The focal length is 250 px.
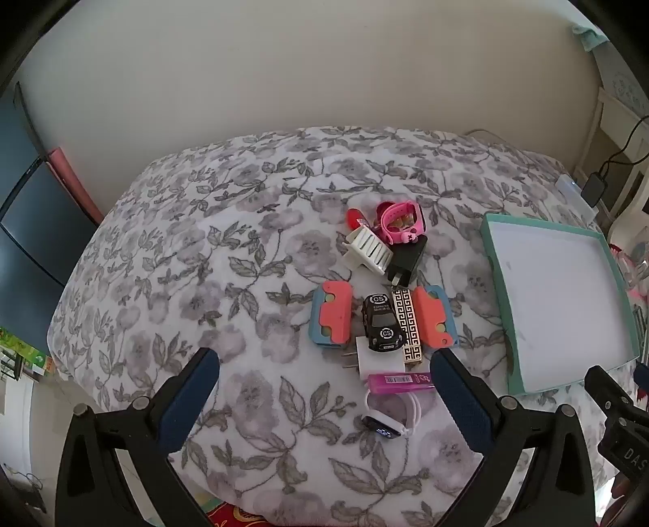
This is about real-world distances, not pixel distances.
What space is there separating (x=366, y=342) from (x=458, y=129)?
1.793 ft

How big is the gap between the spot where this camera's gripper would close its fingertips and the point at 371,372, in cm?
9.9

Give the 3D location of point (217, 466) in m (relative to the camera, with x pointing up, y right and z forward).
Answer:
(-0.196, -0.110, 0.187)

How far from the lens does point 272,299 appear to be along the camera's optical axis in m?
0.288

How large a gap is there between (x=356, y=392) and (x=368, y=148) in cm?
42.2

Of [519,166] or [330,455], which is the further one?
[519,166]

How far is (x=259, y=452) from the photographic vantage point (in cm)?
19.6

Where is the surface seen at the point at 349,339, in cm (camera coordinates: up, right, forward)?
(-6.2, 2.7, 25.0)

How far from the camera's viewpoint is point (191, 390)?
3.04 inches

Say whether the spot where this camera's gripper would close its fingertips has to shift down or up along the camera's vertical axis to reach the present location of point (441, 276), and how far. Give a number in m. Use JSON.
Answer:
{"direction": "up", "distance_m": 0.038}

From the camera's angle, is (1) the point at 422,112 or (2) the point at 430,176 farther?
(1) the point at 422,112

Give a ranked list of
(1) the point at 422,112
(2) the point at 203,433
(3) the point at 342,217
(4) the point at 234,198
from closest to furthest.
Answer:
(2) the point at 203,433
(3) the point at 342,217
(4) the point at 234,198
(1) the point at 422,112

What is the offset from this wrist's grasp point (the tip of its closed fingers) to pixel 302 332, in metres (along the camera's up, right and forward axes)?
(-0.023, -0.022, 0.131)

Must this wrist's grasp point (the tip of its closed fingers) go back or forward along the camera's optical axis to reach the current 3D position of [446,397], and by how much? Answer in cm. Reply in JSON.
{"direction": "back", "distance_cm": 4.8}

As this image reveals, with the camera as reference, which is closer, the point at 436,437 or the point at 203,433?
the point at 436,437

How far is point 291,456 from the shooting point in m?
0.192

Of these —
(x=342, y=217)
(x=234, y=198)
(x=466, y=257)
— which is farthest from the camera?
(x=234, y=198)

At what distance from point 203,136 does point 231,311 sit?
0.608 meters

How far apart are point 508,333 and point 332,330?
188 millimetres

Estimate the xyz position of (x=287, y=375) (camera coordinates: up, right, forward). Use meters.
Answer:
(-0.098, -0.037, 0.239)

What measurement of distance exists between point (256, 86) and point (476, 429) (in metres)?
0.693

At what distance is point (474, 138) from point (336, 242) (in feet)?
1.422

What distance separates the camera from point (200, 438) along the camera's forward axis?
0.207m

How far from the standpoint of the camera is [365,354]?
214 millimetres

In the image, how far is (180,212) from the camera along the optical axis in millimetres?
424

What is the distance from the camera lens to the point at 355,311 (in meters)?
0.266

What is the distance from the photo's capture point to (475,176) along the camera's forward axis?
34.8cm
